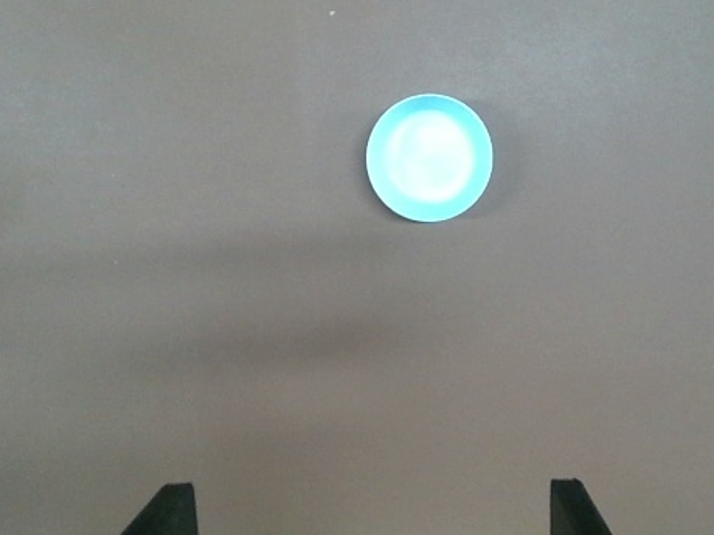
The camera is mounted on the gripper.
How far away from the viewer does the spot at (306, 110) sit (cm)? 61
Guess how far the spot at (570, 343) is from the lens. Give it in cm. 63
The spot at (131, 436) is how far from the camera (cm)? 72
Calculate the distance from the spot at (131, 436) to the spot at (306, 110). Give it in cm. 43
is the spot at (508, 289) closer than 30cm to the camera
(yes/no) No
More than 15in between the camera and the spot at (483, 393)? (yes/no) Yes
